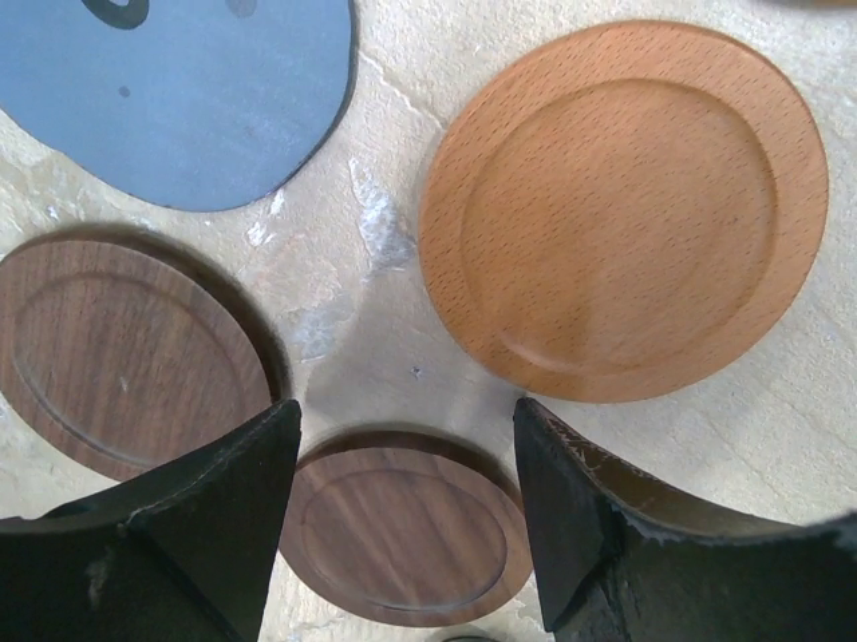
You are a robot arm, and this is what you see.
Query: Moving the blue-grey coaster near <192, 103> which way, left or right, would make it more off-centre in the picture?
Result: left
Query: Suppose the image is cut down the middle and the two halves trade places. Would the part of the blue-grey coaster near <192, 103> then sit in the right-hand half?
Result: yes
